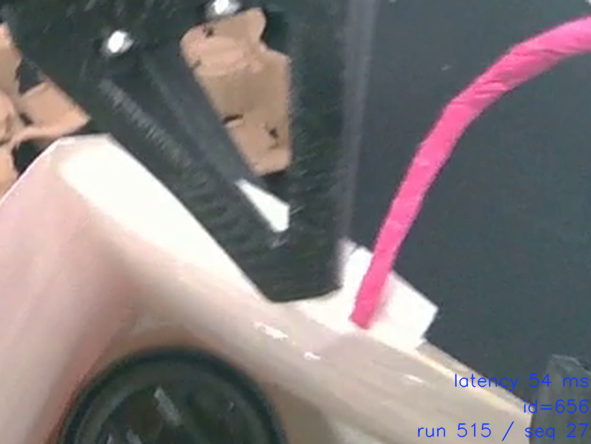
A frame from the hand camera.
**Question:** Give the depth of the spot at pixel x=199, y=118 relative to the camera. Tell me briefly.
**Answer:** I'd say 5.7 inches.

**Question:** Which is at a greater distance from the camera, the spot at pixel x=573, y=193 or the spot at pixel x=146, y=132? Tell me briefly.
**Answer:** the spot at pixel x=573, y=193

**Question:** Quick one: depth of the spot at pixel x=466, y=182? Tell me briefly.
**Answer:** Estimated at 22.1 inches.

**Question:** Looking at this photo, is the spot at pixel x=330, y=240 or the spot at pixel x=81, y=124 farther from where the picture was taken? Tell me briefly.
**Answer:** Looks like the spot at pixel x=81, y=124.

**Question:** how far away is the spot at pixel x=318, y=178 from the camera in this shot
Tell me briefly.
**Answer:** Its depth is about 5.5 inches.

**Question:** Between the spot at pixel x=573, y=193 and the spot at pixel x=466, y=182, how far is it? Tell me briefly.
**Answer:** Estimated: 3.3 inches.

